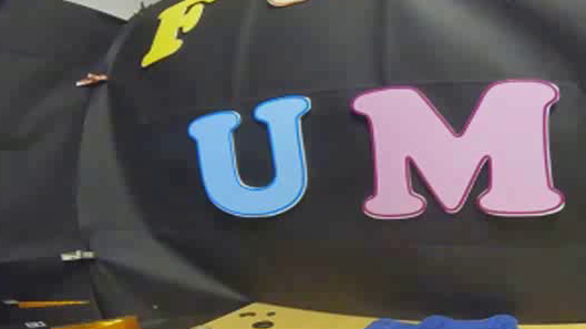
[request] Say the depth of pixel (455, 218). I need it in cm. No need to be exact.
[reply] 62cm
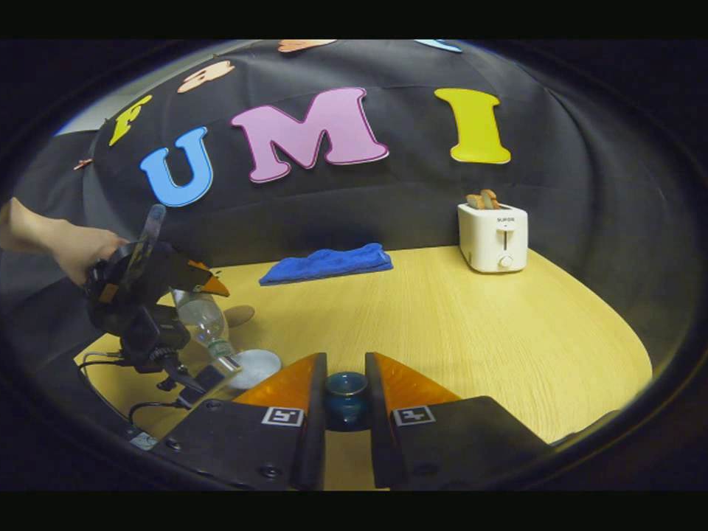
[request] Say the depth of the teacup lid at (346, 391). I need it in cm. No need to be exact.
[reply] 10cm
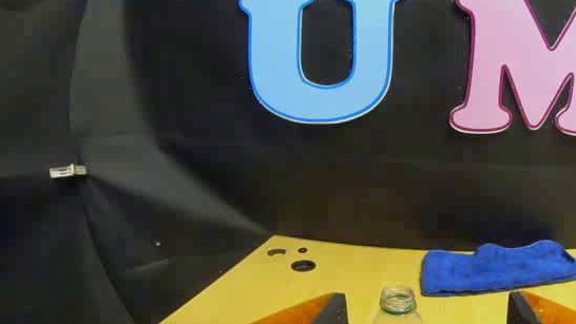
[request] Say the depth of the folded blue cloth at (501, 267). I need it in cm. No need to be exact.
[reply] 54cm
